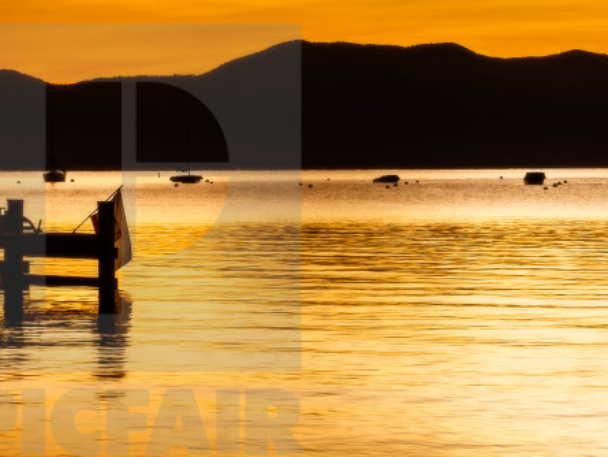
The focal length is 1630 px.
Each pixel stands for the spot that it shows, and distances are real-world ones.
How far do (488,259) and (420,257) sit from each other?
2815mm

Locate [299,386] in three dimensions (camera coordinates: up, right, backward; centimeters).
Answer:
(-257, -8, -2682)

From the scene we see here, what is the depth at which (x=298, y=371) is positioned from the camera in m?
28.8

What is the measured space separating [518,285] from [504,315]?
448 inches

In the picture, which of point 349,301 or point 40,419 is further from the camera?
point 349,301

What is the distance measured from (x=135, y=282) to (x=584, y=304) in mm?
15623

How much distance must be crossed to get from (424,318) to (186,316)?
570cm

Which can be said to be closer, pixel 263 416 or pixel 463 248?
pixel 263 416

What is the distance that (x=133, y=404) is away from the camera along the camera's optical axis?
24.7 meters

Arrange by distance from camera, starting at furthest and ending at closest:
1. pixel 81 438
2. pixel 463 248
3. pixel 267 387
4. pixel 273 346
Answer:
pixel 463 248 > pixel 273 346 > pixel 267 387 > pixel 81 438

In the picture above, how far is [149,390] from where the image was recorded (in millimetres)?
26194

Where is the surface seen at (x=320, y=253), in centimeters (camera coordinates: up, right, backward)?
(-111, 70, -7211)

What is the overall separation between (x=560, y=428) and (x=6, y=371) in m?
10.5

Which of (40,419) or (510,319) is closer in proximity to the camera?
(40,419)

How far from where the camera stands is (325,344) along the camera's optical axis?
1315 inches

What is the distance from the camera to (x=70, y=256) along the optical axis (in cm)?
3719

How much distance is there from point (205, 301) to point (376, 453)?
78.6 feet

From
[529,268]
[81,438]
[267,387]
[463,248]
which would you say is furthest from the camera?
[463,248]

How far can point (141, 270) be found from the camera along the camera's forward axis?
5948cm

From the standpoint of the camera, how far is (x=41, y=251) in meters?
37.6

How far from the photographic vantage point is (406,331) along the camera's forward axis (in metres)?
36.2

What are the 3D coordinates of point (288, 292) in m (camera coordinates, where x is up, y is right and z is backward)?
(-1.85, -0.45, -47.93)

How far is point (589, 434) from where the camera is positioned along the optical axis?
22.4 metres
